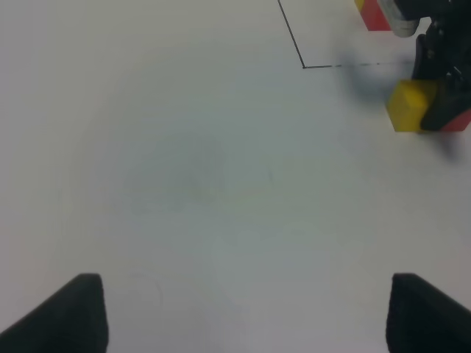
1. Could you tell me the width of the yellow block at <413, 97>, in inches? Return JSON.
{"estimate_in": 1.6}
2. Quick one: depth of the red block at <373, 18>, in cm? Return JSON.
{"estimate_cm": 58.4}
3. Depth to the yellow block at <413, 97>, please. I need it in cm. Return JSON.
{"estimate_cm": 46.1}
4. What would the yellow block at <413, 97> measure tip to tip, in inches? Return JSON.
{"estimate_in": 2.2}
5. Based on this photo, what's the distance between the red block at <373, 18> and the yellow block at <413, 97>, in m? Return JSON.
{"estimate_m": 0.176}
